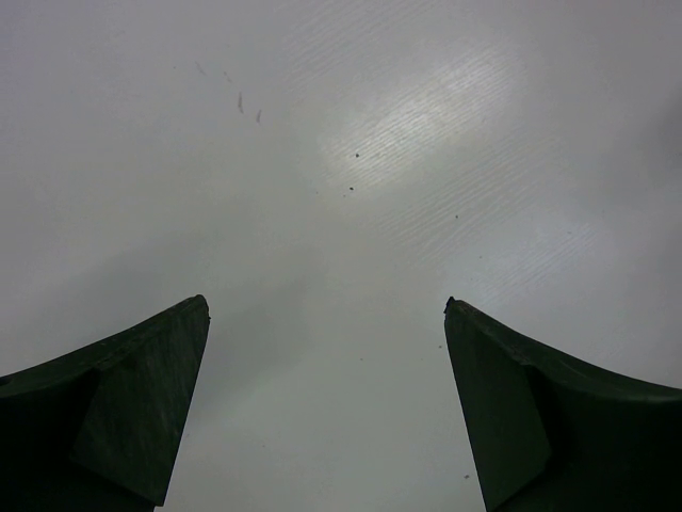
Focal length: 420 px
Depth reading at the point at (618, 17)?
The z-distance from the camera to the point at (618, 17) is 36.1 cm.
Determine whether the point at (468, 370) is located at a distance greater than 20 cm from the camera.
no
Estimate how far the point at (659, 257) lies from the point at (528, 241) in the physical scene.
The segment joining the point at (528, 241) and the point at (659, 257) has a length of 14.0 cm.
